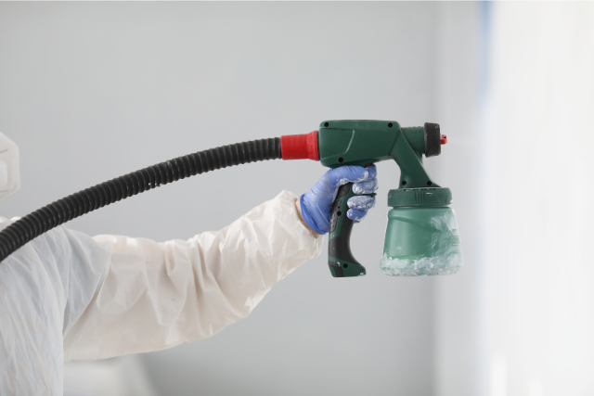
More than 4 cm wide: is that true of the blue latex glove?
yes
More than 9 cm wide: is that true of the spray gun at pixel (409, 201)?
yes
More than 8 cm wide: is that true of the hose connector?
no
Find the distance between the black spray gun handle and the camera.
77.3 cm
Before I go further, how long is the green jar lid?
8.0 cm
The spray gun at pixel (409, 201) is how far from the black spray gun handle at pixel (342, 236)?
11.7 cm
What would a ruler say the hose connector is, lengthwise?
5.0 cm
